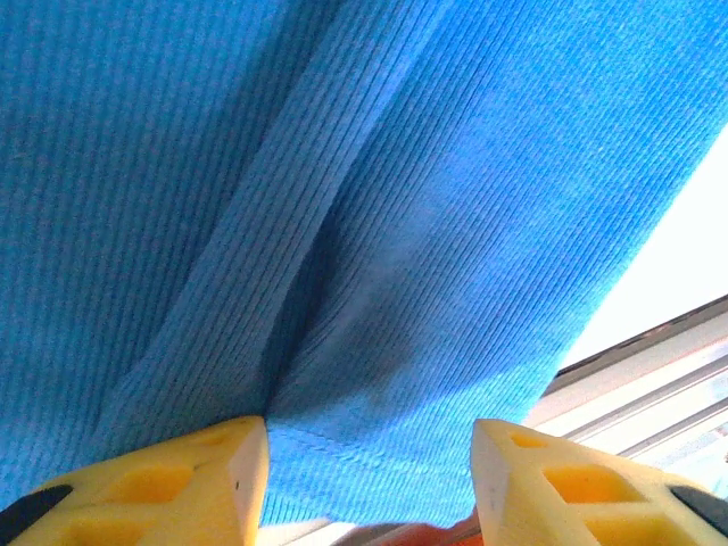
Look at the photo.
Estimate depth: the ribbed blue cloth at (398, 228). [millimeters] 86mm.
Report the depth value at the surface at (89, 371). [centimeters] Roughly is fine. 8cm.
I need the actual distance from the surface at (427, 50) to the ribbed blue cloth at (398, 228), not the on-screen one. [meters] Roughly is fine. 0.03m.
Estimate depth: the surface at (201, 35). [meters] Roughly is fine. 0.07m.
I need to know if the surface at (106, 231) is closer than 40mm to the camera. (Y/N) N.
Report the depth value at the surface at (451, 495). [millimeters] 119mm.
